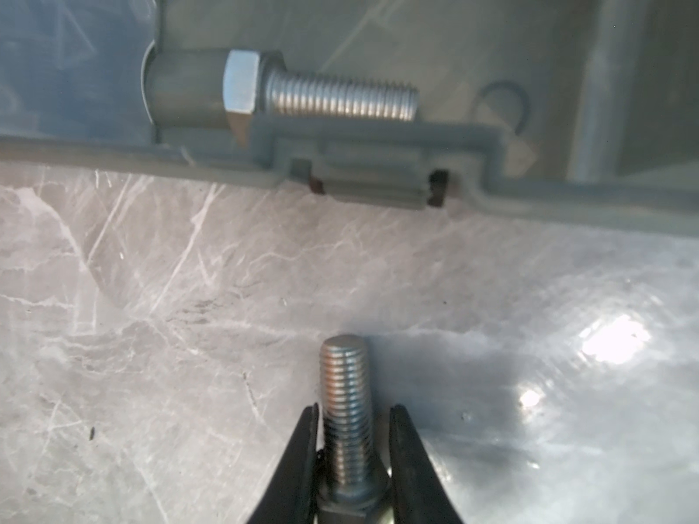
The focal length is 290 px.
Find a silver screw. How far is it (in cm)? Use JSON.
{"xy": [357, 477], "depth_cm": 8.5}
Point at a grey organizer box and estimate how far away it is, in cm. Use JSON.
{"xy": [575, 55], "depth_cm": 7.4}
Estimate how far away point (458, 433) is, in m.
0.09
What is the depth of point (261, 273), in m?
0.11
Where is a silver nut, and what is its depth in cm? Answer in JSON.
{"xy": [246, 66], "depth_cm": 7.1}
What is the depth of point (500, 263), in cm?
8.6
